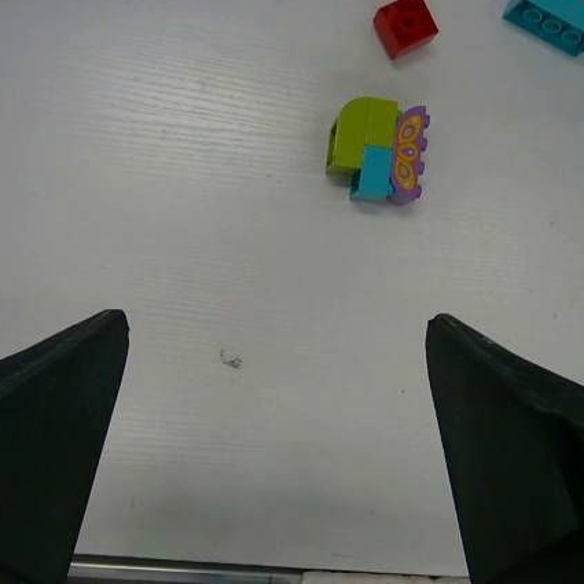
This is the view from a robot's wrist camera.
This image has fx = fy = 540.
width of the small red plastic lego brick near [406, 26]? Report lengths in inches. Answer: about 1.4 in
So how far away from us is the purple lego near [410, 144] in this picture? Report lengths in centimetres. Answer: about 34.7 cm
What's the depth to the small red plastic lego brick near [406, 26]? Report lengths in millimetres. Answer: about 365 mm
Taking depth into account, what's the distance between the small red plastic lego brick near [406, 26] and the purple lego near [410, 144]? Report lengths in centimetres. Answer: about 8.7 cm
